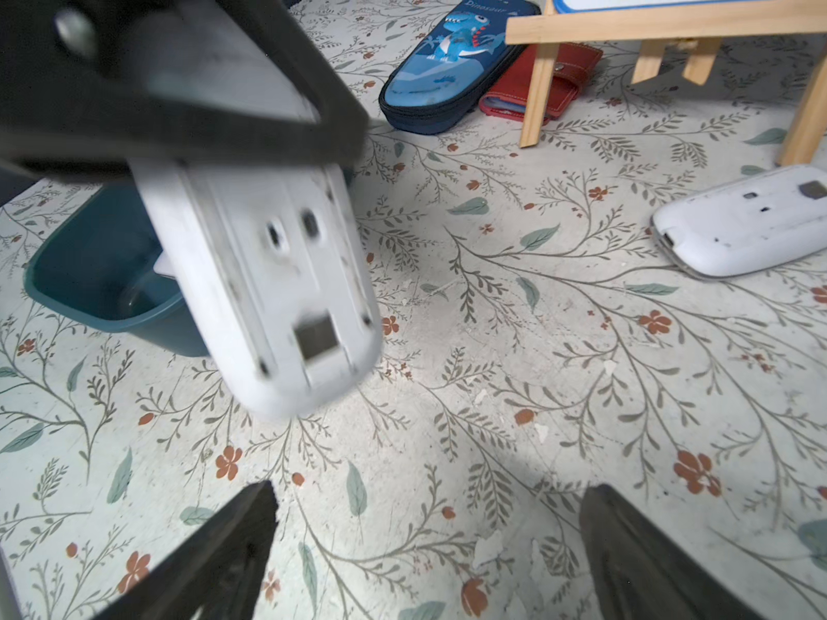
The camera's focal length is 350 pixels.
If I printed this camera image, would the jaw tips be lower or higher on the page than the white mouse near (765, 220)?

In the camera image, the jaw tips appear lower than the white mouse near (765, 220).

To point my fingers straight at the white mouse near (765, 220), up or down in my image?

It's up.

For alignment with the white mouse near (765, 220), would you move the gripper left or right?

Right, as far as I can tell.

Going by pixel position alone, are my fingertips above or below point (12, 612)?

The fingertips appear above point (12, 612) in the shot.

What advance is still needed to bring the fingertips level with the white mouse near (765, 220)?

Around 13.4 centimetres to go.

